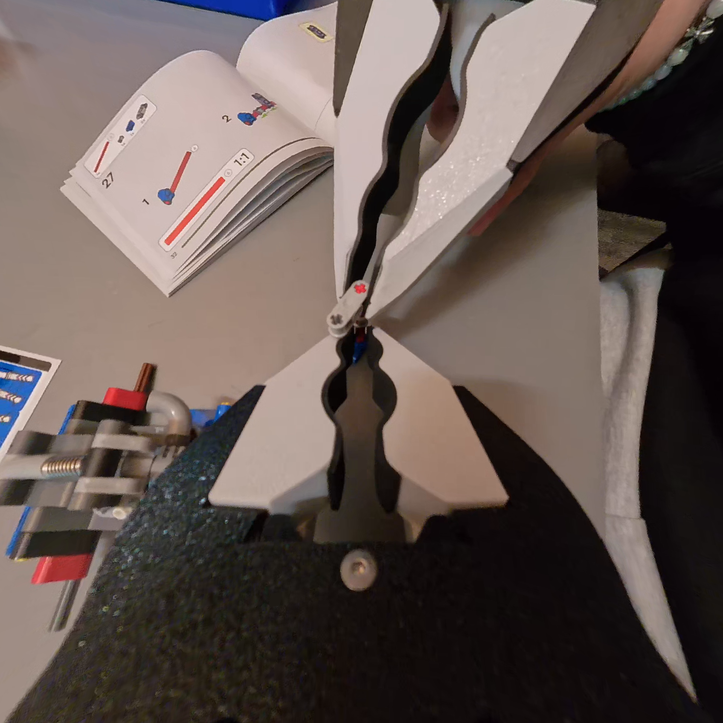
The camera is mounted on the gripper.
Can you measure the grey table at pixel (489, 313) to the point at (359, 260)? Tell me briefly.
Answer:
They're about 8.9 cm apart.
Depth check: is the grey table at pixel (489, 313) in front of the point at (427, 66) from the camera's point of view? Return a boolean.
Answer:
False
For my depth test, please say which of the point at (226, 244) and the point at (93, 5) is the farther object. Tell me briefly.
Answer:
The point at (93, 5) sits farther back.
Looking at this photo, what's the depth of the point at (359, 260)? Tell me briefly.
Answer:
About 11.6 cm from the camera.
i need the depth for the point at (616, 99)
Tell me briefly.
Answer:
That's 13.2 cm.
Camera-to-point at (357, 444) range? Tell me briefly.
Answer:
Estimated at 14.6 cm.
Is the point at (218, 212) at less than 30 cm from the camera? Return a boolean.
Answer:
True
